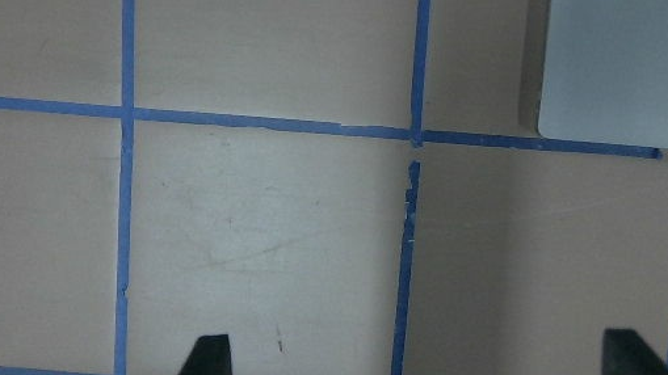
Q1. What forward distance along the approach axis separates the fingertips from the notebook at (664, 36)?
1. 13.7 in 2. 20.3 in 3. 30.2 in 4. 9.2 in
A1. 1

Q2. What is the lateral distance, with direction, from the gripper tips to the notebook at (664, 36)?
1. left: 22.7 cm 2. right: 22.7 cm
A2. 2

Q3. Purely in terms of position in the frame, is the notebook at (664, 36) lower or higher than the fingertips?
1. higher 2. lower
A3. 1

